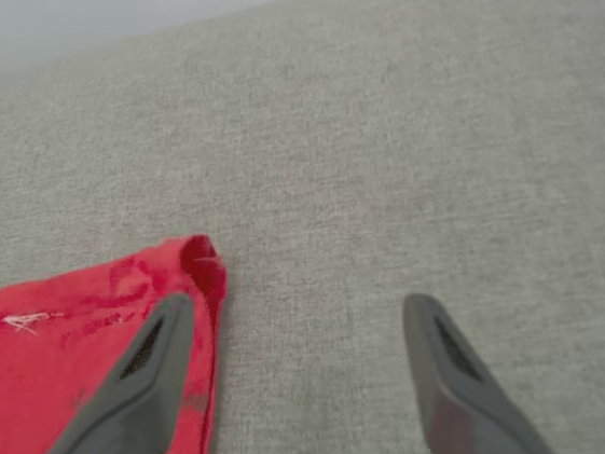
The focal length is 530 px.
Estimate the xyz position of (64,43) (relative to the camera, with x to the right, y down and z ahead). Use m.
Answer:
(-0.239, -0.183, 0.537)

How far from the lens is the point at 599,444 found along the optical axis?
12.7 centimetres

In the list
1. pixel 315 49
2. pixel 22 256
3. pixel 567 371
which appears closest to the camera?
pixel 567 371

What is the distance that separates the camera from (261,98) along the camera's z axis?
253 mm

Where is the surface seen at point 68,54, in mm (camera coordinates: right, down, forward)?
(-238, -175, 545)

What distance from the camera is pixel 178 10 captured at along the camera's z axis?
20.29 inches

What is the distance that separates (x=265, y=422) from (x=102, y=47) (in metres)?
0.297

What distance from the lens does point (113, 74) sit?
0.315m

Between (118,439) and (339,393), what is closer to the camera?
(118,439)

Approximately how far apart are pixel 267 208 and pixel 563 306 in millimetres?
106

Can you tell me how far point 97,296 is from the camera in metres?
0.184

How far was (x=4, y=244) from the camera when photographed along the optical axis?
22.6 cm

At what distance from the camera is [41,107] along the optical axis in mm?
310

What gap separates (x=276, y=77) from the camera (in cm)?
26.3

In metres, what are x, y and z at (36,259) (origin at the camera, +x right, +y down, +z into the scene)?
(-0.111, 0.013, 0.215)

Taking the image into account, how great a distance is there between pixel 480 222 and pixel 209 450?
0.112m

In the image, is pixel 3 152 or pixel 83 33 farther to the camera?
pixel 83 33

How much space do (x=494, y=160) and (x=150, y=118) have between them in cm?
16.5

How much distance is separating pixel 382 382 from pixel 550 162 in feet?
0.326

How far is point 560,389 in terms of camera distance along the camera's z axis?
137 millimetres

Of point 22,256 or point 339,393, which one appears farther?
point 22,256

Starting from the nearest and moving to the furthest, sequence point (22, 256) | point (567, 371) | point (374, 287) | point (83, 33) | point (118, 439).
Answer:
point (118, 439)
point (567, 371)
point (374, 287)
point (22, 256)
point (83, 33)

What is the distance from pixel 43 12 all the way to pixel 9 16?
3.6 centimetres
